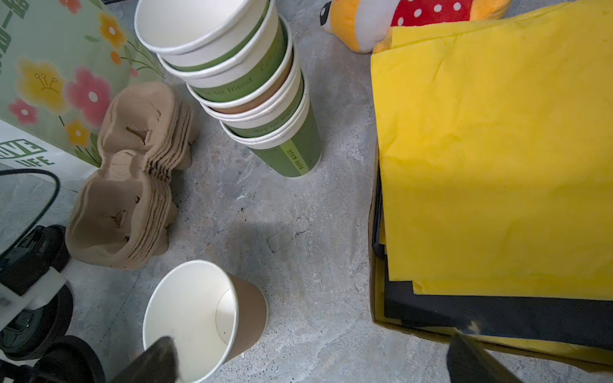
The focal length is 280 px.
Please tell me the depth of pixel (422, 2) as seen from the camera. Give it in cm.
Looks like 30.0 cm.
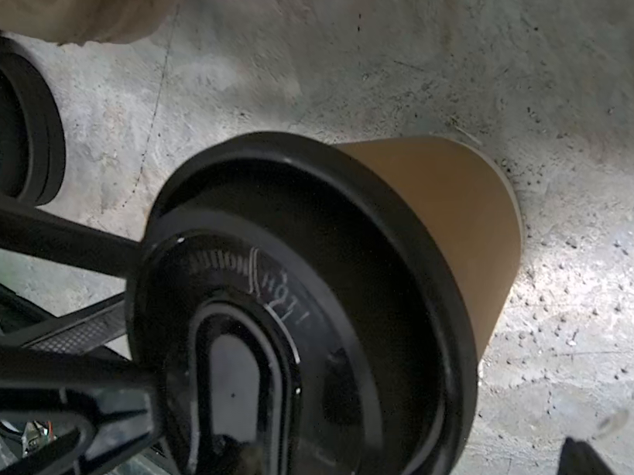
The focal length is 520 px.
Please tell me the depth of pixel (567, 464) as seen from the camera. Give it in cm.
Looks like 8.3 cm.
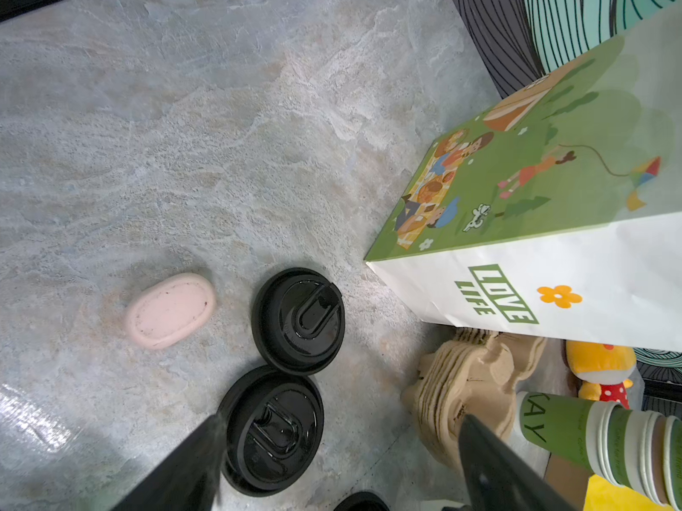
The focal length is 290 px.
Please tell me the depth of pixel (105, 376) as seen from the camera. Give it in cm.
Looks like 19.3 cm.
